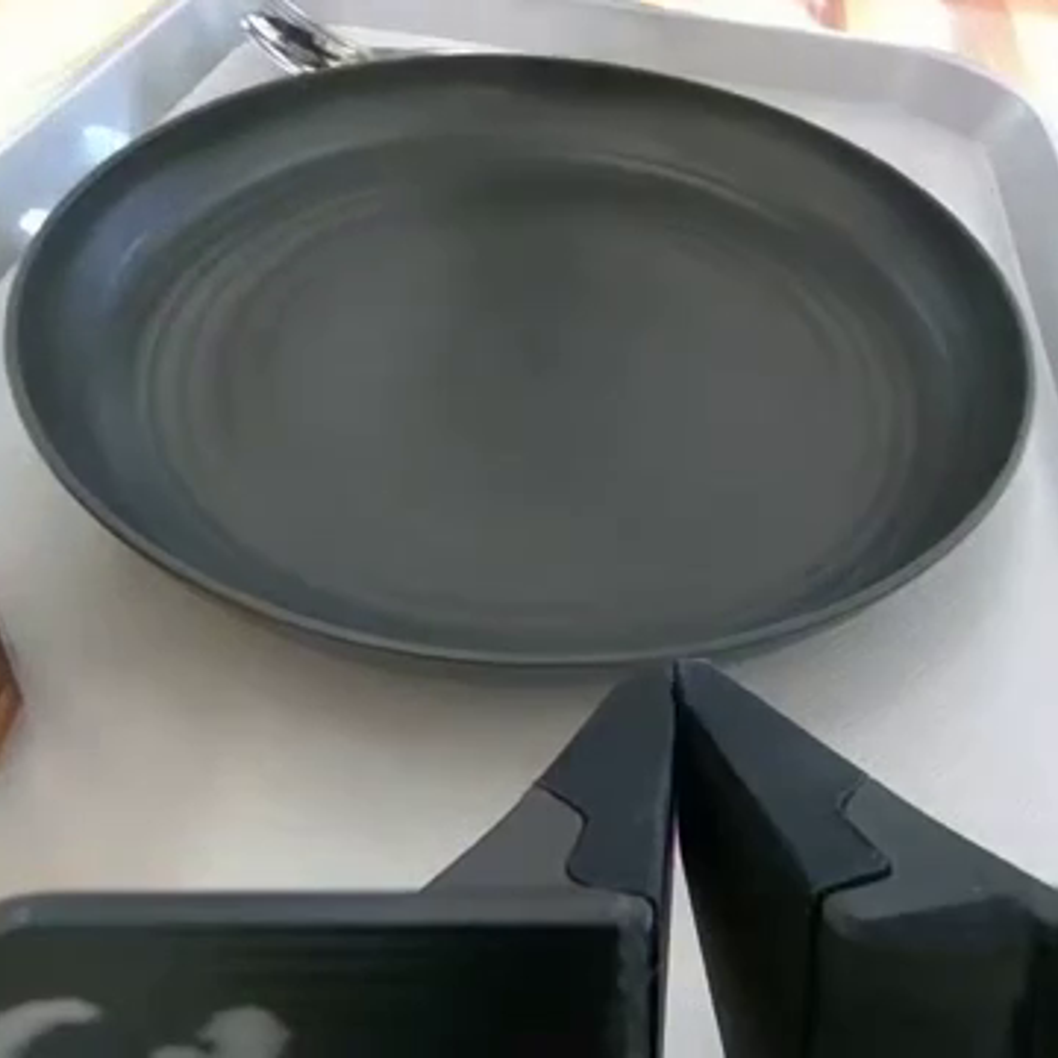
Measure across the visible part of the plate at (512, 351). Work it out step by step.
True size ~ 23.9 cm
Edges: (7, 345), (1026, 374)
Size in pixels = sqrt((1026 - 7)**2 + (374 - 345)**2) = 1019 px
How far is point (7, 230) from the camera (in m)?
0.284
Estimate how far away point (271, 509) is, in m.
0.221
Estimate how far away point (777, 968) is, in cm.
6.9
